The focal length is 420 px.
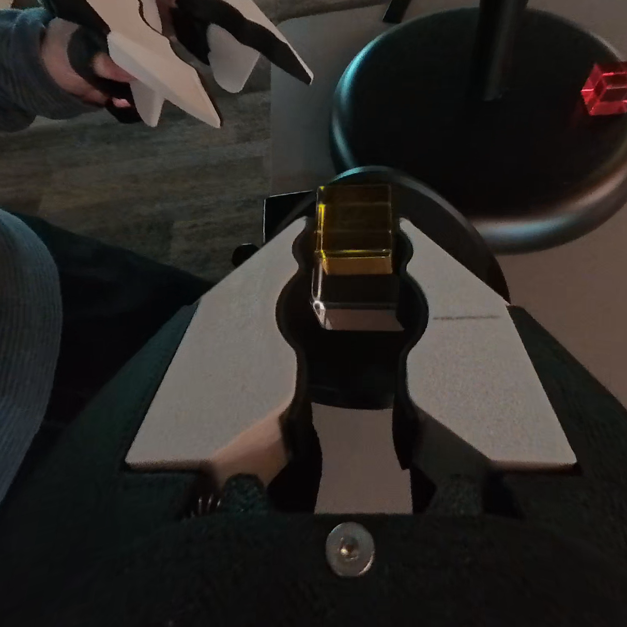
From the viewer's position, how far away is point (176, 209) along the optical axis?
1.421m

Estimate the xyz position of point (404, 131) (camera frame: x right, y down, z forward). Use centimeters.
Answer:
(6.8, -13.6, 28.7)

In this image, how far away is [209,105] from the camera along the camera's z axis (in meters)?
0.201

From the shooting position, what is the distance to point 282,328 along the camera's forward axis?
3.60 inches

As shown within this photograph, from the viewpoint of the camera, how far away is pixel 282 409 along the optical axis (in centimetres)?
7.5

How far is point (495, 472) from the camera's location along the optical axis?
6.4cm

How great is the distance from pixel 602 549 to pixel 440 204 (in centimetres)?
15.6

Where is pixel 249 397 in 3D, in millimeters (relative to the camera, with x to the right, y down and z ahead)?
(-11, 14, 78)

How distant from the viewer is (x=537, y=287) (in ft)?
0.847

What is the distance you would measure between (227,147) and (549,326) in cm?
144.9

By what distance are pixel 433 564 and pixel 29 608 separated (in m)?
0.048

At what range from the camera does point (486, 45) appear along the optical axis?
0.792 ft

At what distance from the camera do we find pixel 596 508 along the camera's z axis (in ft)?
0.191

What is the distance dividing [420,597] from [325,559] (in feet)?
0.038

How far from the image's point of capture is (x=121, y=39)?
0.194 meters

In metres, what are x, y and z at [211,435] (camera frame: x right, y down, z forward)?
(-0.016, 0.019, 0.073)
